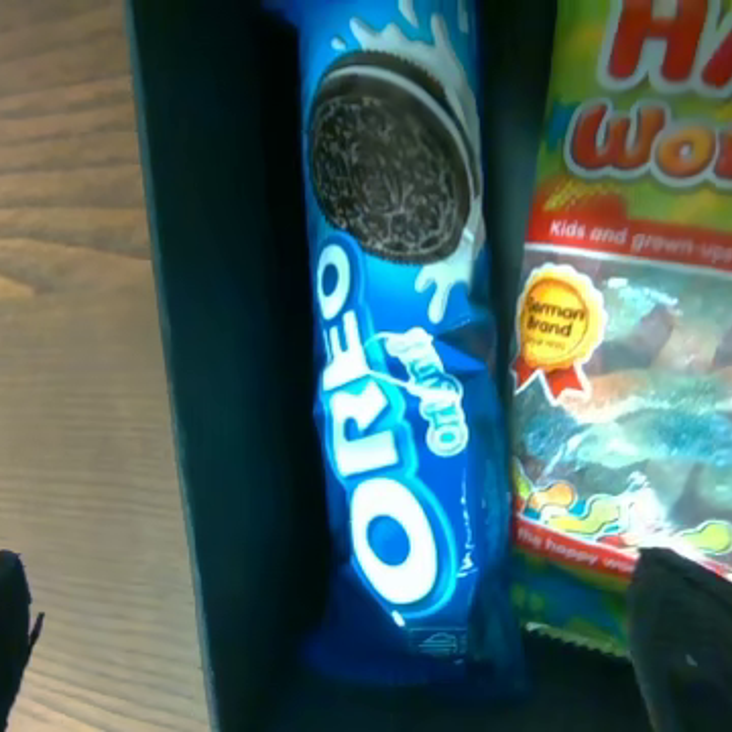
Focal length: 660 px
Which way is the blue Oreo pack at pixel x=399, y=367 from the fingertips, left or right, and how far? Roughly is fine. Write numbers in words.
right eighteen millimetres

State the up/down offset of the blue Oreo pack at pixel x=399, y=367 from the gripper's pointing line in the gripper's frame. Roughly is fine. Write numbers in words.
up eight millimetres

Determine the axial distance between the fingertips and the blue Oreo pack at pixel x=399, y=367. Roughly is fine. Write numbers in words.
sixty-four millimetres

